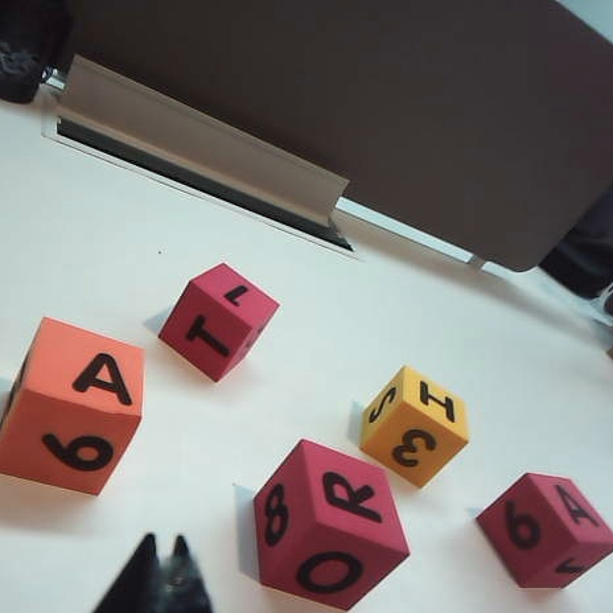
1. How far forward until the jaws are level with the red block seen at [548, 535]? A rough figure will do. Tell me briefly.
I'd say 19 centimeters.
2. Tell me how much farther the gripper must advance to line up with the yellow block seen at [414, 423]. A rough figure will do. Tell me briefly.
24 centimeters ahead.
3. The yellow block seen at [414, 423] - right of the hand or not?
Yes.
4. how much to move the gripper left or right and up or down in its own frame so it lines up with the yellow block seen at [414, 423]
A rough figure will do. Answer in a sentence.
It's 13 centimeters right and 17 centimeters down in the gripper's frame.
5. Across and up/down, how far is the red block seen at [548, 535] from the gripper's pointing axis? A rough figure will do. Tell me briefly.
You'd move 21 centimeters right and 21 centimeters down.
